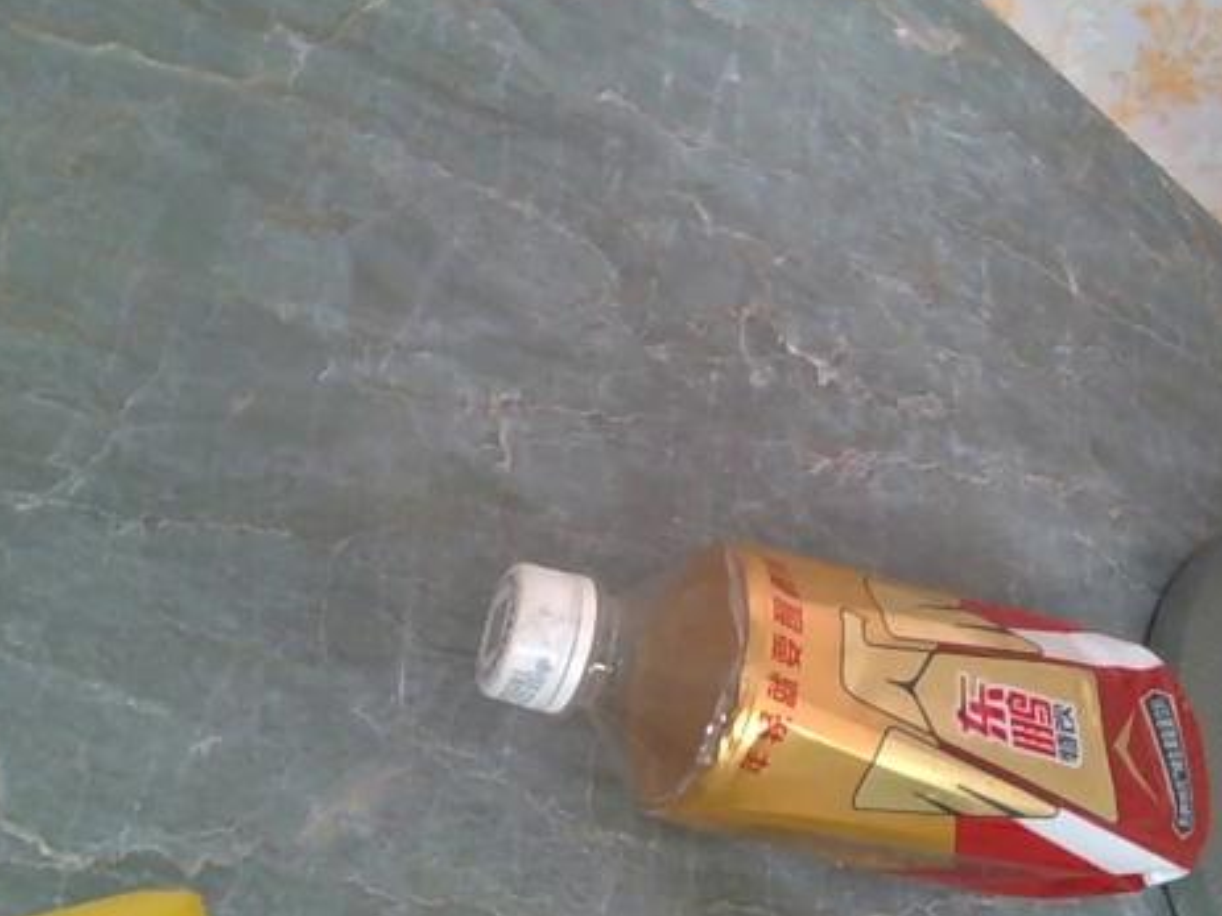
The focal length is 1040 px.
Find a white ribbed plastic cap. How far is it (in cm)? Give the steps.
Pixel: (545, 616)
Opposite edges: (524, 705), (553, 571)
Apparent size = √((553 - 524)² + (705 - 571)²) = 137 px
Real size ≈ 2.8 cm
Distance = focal length · real size / apparent size = 1040 · 2.8 / 137 = 21.3 cm
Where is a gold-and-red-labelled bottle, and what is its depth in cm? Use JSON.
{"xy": [861, 716], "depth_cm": 22.0}
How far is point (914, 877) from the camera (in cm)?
29.0
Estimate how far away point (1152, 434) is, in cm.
39.9
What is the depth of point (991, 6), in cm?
43.4
